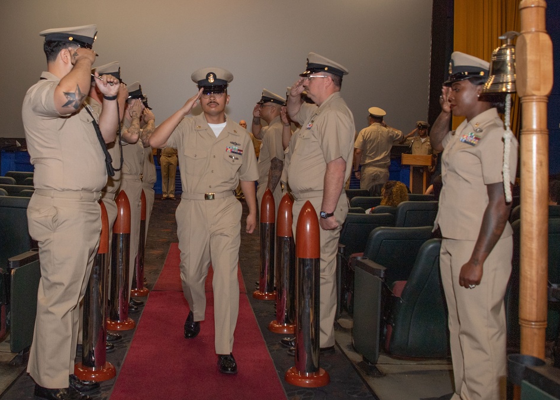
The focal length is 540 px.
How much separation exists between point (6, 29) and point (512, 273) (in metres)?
9.83

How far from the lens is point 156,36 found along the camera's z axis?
959 centimetres

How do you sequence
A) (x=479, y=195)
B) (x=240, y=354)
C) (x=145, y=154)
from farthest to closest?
1. (x=145, y=154)
2. (x=240, y=354)
3. (x=479, y=195)

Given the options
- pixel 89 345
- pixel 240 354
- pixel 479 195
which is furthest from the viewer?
pixel 240 354

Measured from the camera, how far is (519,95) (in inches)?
52.1

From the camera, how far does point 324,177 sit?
2888 millimetres

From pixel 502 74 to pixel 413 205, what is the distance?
6.41 ft

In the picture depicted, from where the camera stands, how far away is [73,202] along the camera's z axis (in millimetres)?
2210

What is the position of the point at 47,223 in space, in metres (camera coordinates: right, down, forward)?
(-0.92, 0.09, 2.16)

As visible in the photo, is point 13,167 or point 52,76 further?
point 13,167

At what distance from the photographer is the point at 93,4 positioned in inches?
375

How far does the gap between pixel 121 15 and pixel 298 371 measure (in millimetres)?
8548

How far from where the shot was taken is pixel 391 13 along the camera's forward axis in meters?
9.82

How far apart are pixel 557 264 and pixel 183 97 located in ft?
26.4

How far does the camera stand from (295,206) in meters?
2.97

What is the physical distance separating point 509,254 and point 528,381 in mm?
982

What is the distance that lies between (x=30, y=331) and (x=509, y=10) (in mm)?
8269

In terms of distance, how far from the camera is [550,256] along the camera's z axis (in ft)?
8.39

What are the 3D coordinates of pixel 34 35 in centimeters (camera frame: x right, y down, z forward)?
(-434, -291, 963)

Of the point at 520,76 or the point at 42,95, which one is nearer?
the point at 520,76

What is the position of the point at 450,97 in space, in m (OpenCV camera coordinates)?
(0.69, -0.42, 2.22)

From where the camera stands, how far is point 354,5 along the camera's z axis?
31.9ft

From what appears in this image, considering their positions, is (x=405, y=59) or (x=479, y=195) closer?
(x=479, y=195)
